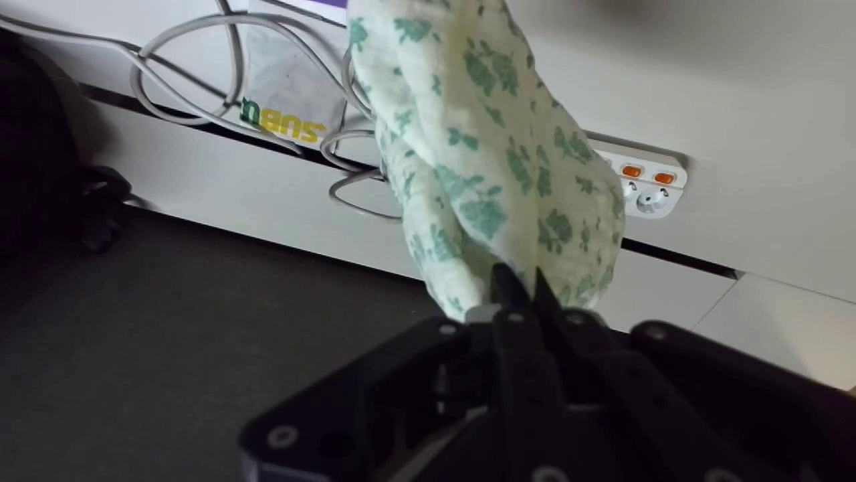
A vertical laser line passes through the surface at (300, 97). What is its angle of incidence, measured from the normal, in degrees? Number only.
2
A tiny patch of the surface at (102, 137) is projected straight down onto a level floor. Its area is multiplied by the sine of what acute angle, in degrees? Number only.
90
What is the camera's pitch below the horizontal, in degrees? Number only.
52
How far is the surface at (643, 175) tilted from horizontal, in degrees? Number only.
3
